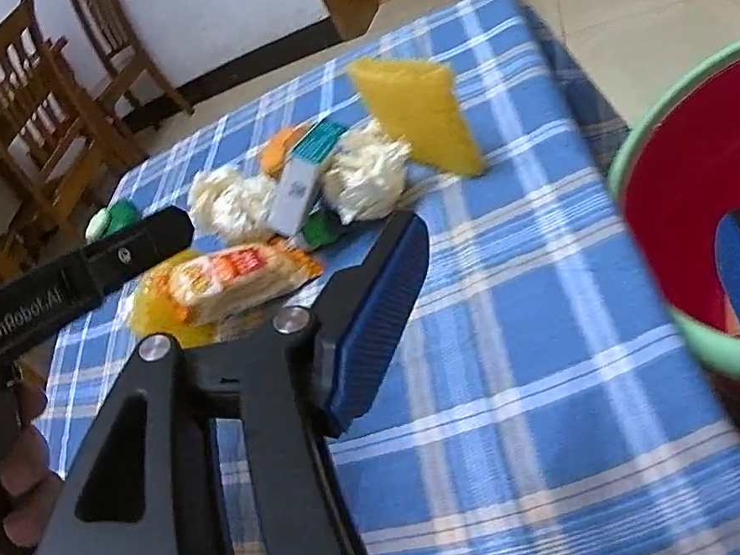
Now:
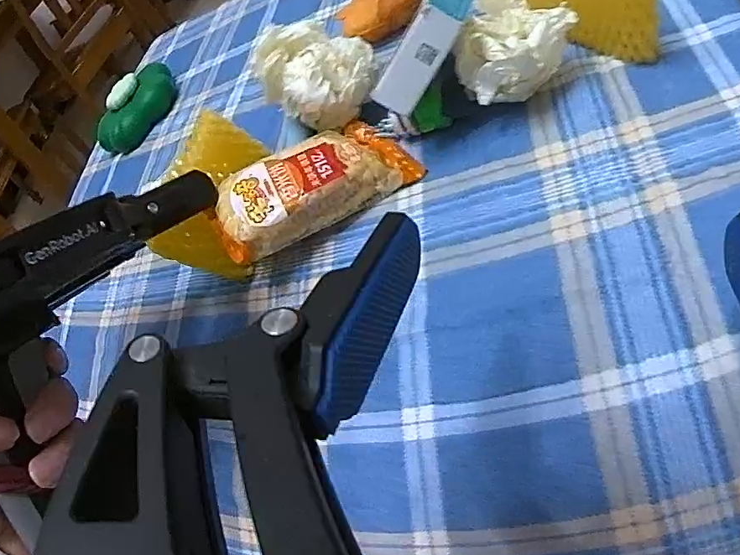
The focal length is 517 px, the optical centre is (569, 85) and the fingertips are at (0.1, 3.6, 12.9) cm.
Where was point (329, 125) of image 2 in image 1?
[249, 246]
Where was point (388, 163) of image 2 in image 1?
[298, 262]
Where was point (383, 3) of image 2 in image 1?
[287, 145]
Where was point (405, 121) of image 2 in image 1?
[302, 238]
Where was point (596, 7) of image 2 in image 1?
[428, 137]
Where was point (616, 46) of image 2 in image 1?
[452, 165]
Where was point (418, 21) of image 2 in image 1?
[287, 167]
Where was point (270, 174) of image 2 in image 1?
[211, 263]
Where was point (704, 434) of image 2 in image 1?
[495, 462]
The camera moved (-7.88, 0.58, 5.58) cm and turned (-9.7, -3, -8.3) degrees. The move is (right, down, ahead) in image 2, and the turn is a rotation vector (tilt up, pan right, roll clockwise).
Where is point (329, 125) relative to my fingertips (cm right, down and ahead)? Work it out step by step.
Match in image 1: (249, 246)
Lens distortion: too large to triangulate
Depth by eye: about 23.2 cm
Right of the camera: about -11.7 cm
Down from the camera: about 1.9 cm
Offset = (right, down, depth) - fingertips = (-11.7, 1.9, 23.2) - (0.1, 3.6, 12.9) = (-11.8, -1.7, 10.3) cm
Between the fingers? no
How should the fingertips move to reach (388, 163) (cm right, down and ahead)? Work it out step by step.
Match in image 1: (298, 262)
Lens distortion: too large to triangulate
Depth by eye: about 22.5 cm
Right of the camera: about -8.4 cm
Down from the camera: about 3.6 cm
Offset = (right, down, depth) - fingertips = (-8.4, 3.6, 22.5) - (0.1, 3.6, 12.9) = (-8.5, 0.0, 9.6) cm
Between the fingers? no
